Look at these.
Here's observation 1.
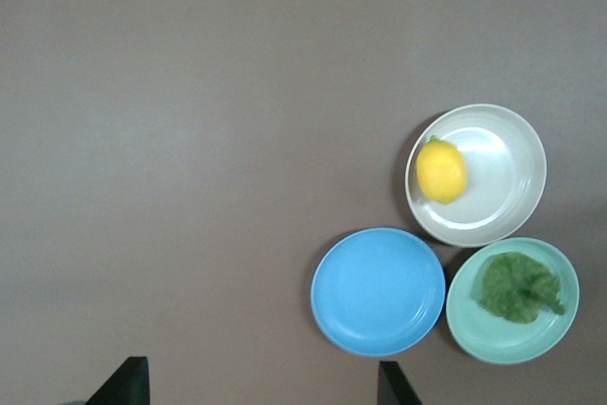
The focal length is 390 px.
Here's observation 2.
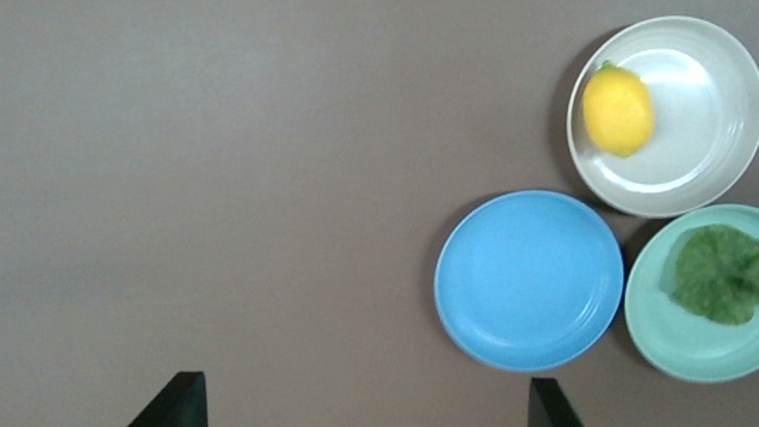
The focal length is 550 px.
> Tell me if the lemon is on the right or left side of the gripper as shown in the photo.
right
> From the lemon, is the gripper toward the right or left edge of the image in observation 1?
left
